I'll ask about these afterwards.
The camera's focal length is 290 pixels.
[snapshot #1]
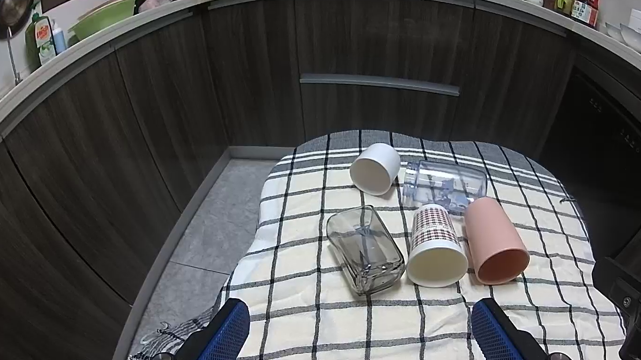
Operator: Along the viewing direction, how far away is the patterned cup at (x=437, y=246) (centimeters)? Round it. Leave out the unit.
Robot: 31
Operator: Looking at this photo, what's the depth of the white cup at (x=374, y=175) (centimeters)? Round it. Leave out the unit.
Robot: 43
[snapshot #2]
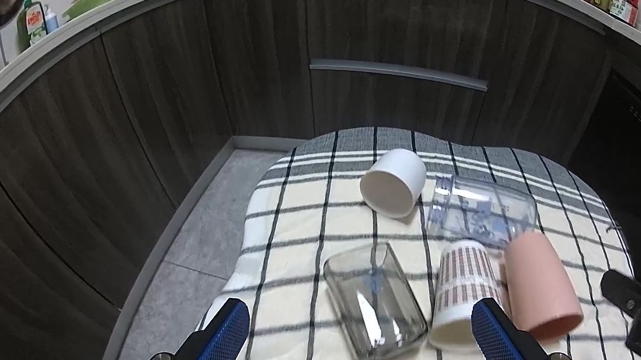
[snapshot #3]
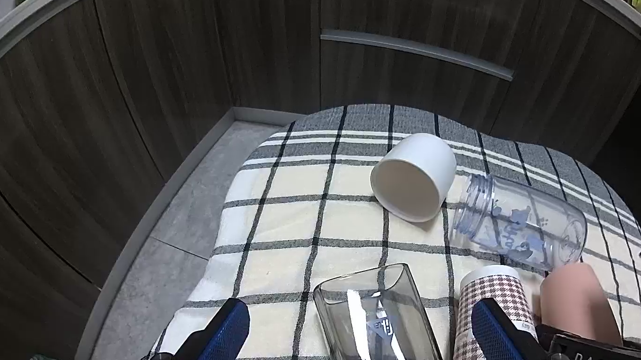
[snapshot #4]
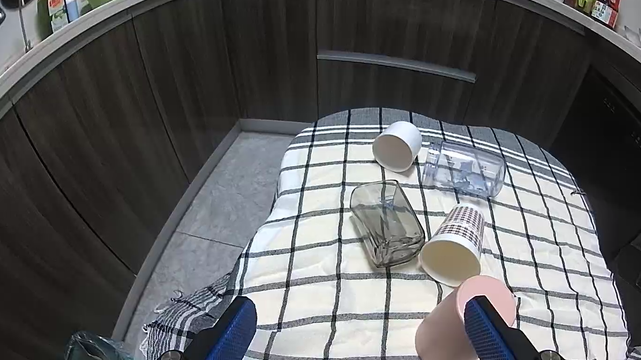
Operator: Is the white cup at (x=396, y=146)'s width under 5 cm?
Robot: No.
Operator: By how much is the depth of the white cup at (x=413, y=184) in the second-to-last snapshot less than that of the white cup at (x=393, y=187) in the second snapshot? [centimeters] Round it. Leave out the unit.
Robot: 8
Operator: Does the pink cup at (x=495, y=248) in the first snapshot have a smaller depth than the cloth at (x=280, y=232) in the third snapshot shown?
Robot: No.
